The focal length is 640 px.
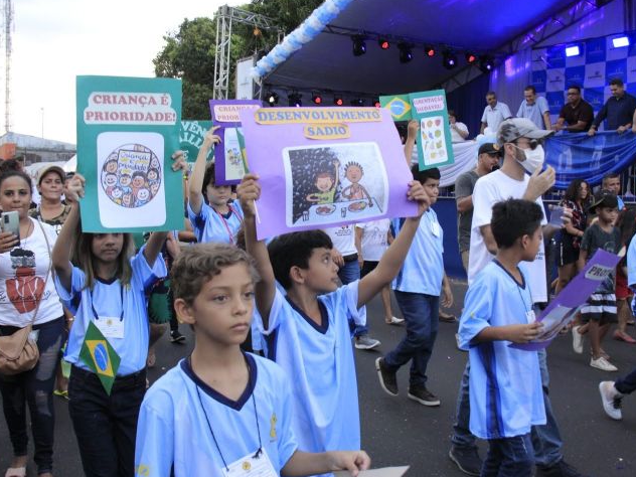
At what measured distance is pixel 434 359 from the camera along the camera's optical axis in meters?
6.59

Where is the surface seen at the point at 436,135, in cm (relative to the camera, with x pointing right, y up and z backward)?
(96, 84, -517)

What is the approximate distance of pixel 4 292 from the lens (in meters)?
3.98

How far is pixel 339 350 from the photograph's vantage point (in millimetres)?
2620

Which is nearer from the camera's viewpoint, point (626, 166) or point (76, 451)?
point (76, 451)

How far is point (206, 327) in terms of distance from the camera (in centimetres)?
202

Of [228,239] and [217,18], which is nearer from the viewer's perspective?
[228,239]

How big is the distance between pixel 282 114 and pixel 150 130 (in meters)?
0.80

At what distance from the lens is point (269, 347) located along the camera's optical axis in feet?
8.59

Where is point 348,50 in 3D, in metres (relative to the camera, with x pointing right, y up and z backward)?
(0.75, 4.59, -15.66)

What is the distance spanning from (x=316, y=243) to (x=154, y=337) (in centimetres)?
319

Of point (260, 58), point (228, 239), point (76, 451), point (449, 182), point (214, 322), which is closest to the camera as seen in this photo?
point (214, 322)

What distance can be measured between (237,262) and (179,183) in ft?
3.78

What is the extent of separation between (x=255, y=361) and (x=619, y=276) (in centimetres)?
659

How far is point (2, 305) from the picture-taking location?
4.00 metres

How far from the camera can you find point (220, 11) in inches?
848

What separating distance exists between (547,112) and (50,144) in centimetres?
3698

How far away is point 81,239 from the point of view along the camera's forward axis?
3155 mm

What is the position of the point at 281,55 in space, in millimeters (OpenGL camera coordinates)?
(-869, 4340, -15294)

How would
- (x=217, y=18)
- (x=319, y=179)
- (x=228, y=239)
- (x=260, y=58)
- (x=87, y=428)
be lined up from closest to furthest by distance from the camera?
(x=319, y=179) < (x=87, y=428) < (x=228, y=239) < (x=260, y=58) < (x=217, y=18)

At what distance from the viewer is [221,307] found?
2.02 metres

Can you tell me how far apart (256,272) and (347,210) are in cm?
52
